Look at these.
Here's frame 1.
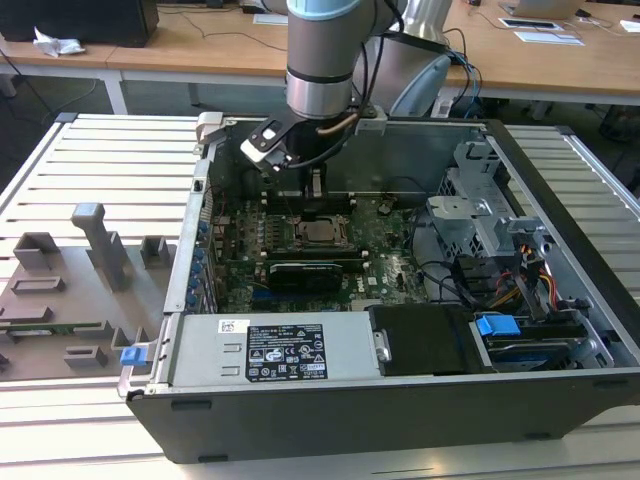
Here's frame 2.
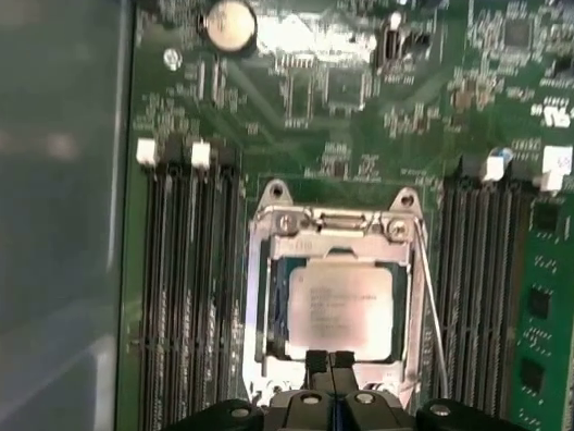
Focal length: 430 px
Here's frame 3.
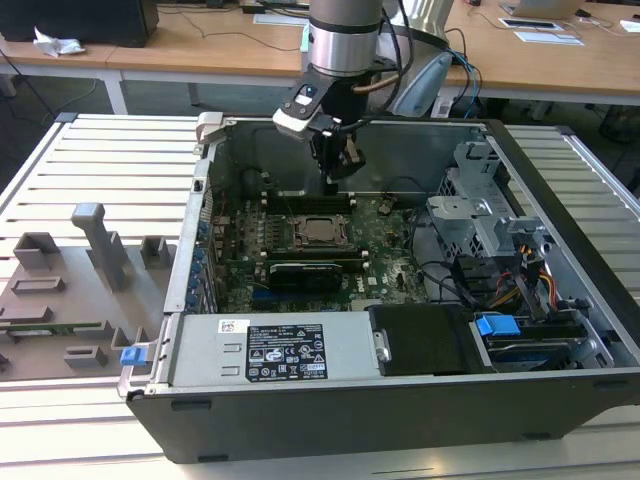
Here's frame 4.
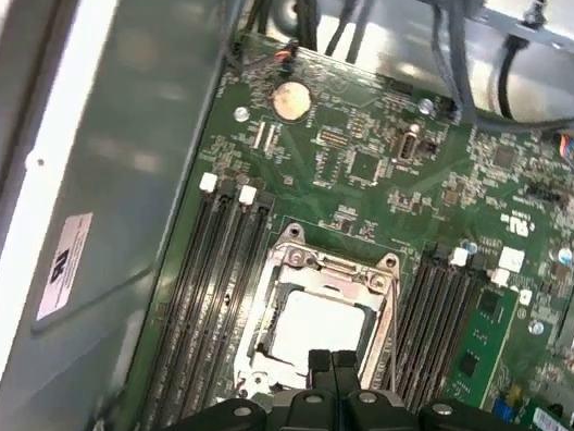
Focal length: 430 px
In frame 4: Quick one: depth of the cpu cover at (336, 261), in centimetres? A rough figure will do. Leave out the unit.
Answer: 23
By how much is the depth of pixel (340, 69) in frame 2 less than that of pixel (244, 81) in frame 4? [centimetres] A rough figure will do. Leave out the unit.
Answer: 5
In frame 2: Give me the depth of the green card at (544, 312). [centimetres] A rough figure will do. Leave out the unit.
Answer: 17
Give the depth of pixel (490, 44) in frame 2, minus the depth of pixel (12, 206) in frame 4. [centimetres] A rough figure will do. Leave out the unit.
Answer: 9
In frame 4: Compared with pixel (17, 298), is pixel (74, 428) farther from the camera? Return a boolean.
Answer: True
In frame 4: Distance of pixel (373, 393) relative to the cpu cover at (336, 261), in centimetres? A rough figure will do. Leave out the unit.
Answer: 12
